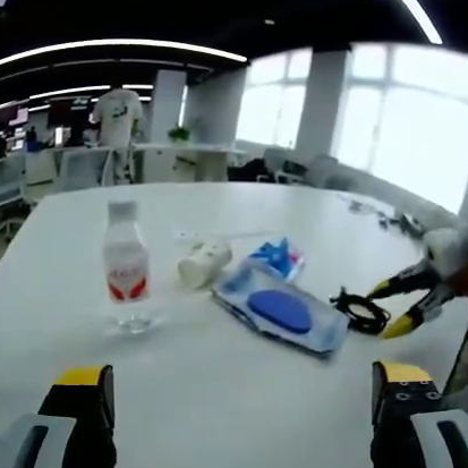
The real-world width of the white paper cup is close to 0.060m.
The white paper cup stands 0.061m high.
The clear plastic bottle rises 0.171m from the table.
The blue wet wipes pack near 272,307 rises 0.023m from the table.
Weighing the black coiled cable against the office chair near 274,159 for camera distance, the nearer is the black coiled cable.
